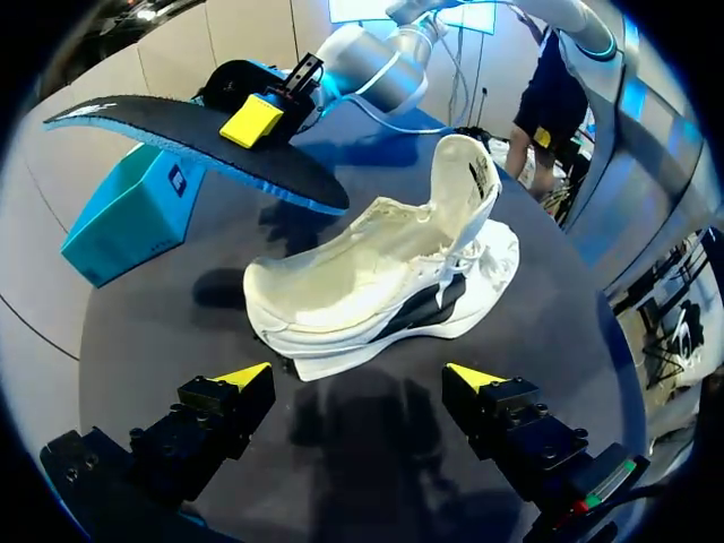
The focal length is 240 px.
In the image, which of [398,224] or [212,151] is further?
[398,224]

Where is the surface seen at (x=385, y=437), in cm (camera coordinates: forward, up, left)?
(18.1, -14.5, -2.3)

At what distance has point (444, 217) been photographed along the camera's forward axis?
0.185 m

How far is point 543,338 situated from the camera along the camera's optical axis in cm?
21.9

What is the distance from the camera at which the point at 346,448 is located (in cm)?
17.6

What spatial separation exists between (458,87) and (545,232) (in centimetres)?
219.8

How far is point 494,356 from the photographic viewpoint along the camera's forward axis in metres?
0.215

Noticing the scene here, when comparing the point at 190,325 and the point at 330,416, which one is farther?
the point at 190,325

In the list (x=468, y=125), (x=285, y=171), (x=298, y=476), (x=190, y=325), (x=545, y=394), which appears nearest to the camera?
(x=285, y=171)

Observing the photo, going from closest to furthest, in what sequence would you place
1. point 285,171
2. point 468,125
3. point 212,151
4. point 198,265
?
point 212,151, point 285,171, point 198,265, point 468,125

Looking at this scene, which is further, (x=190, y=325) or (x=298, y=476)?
(x=190, y=325)

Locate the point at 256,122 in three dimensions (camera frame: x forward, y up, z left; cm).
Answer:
(10.7, 8.9, 5.9)

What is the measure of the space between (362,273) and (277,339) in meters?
0.100

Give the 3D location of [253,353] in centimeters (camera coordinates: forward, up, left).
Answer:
(22.8, -8.1, 11.2)

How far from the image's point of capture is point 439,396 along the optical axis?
0.199m

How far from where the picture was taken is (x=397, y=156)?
431 mm

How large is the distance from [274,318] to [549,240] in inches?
16.18

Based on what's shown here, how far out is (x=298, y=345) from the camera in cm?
16.2

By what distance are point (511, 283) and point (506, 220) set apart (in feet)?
0.411

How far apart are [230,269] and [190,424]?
0.913ft

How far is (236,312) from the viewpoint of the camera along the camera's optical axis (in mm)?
255

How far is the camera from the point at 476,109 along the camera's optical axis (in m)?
1.735

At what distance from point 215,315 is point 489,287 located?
0.306m
